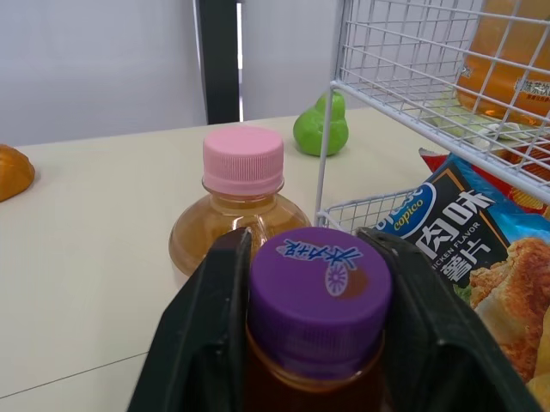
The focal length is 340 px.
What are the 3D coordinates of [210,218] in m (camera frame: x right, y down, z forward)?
(-0.023, 0.004, 0.117)

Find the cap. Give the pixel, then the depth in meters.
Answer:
(320,283), 0.069 meters

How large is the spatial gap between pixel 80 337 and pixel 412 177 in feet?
1.261

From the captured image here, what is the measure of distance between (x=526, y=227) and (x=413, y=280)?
13.9 centimetres

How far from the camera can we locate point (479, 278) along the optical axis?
0.552 feet

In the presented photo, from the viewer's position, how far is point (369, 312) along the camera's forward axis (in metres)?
0.063

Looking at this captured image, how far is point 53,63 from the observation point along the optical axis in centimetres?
55.8

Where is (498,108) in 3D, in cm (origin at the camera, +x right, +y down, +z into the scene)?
(10.4, -4.5, 15.7)

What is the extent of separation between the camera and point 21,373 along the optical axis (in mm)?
208

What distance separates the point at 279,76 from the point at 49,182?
19.99 inches

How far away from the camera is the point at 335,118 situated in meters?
0.440

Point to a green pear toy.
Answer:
(318,126)

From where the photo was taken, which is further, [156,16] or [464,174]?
[156,16]

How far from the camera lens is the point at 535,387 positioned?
14.3 cm

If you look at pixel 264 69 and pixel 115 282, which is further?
pixel 264 69

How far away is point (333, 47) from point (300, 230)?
0.141 m

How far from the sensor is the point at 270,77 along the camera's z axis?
0.731m

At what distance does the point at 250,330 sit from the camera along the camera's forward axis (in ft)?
0.235

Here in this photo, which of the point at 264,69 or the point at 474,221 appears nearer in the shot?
the point at 474,221
